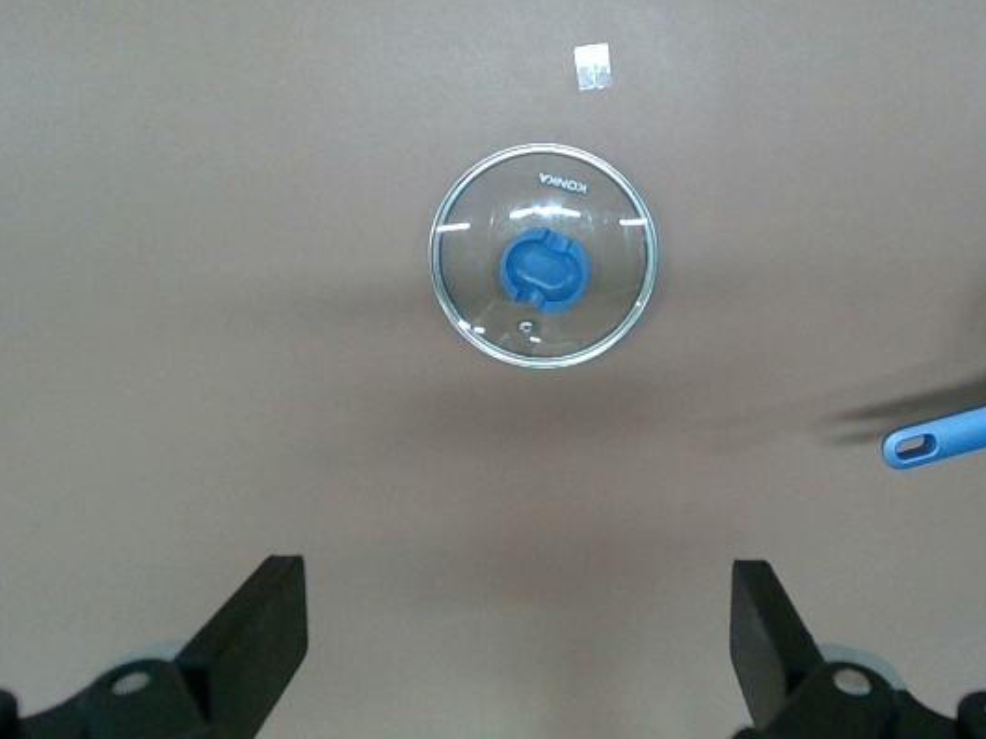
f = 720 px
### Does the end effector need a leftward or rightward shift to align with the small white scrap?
Right.

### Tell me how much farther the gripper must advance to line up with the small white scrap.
38.0 centimeters.

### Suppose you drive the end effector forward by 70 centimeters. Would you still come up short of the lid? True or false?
False.

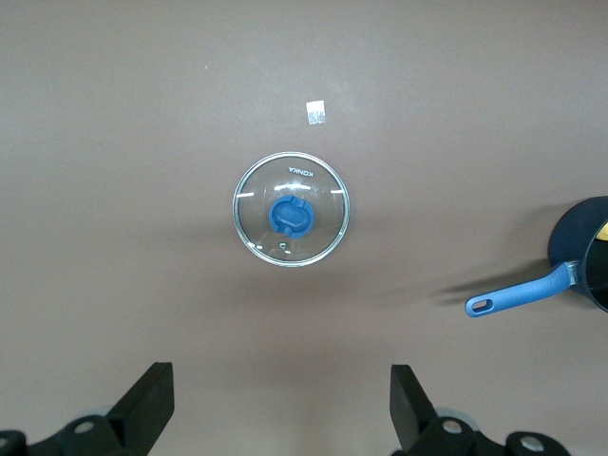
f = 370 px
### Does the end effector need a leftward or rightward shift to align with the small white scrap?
Right.

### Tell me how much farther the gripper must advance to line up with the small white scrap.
37.8 centimeters.

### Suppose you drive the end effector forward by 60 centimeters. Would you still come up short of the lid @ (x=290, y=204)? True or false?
False.

